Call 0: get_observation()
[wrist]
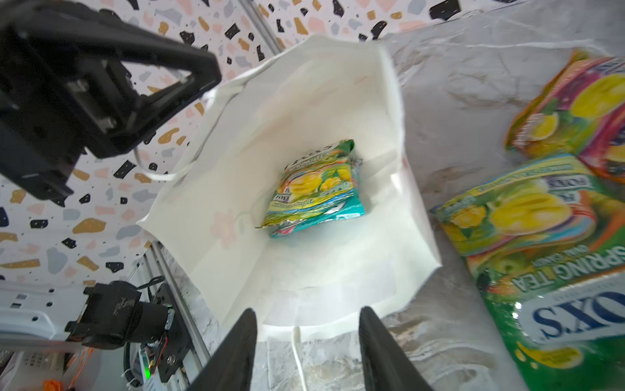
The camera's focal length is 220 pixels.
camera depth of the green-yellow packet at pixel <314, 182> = 28.9 cm
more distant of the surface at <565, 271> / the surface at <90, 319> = the surface at <90, 319>
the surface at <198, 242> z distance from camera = 20.6 cm
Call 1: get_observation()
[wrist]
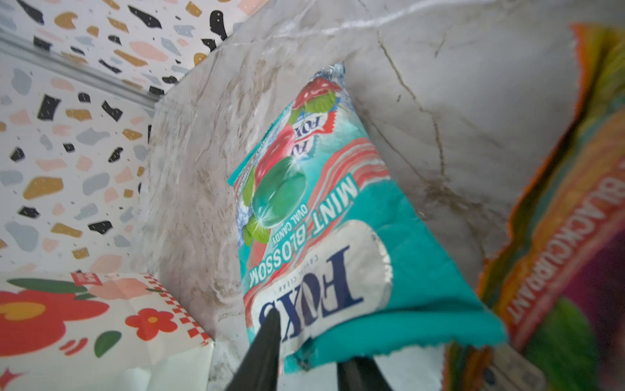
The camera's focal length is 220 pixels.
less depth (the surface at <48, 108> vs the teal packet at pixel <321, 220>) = the teal packet at pixel <321, 220>
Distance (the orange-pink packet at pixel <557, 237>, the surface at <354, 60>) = 14.1 cm
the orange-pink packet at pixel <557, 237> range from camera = 5.8 cm
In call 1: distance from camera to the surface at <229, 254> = 22.4 cm
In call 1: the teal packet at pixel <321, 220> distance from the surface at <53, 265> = 70.9 cm
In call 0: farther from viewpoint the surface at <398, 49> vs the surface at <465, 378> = the surface at <398, 49>
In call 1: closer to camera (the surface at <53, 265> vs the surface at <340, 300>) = the surface at <340, 300>
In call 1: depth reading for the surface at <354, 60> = 15.3 cm
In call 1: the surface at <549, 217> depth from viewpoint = 6.1 cm
